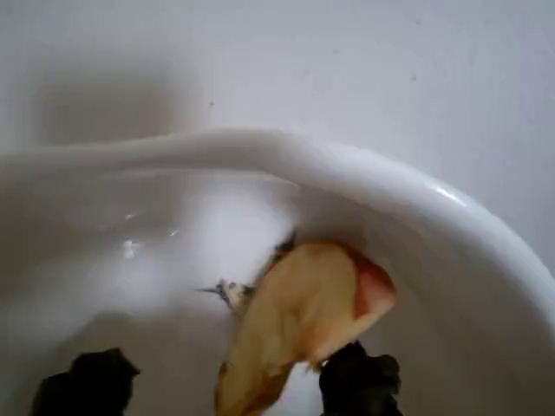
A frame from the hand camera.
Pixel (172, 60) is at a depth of 121 millimeters.
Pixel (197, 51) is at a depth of 118 millimeters.
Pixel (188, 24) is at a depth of 115 millimeters.
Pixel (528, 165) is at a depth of 109 millimeters.
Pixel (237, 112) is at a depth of 123 millimeters.
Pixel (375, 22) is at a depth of 104 millimeters.
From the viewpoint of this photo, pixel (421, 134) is 113 millimeters away.
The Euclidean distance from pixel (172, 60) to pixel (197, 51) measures 11 millimeters.
